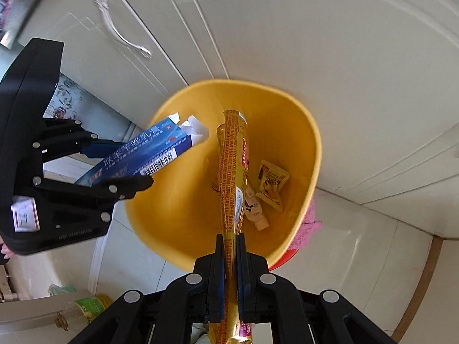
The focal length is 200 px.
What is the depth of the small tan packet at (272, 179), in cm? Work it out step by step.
Real span ≈ 7.7 cm
Opposite edges: (267, 204), (276, 165)
Span in the image = sqrt((276 - 267)^2 + (204 - 165)^2) = 40 px
Depth = focal length * real span / span in the image = 200 * 7.7 / 40 = 38.5 cm
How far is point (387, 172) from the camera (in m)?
0.273
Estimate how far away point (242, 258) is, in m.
0.091
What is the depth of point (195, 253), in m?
0.220
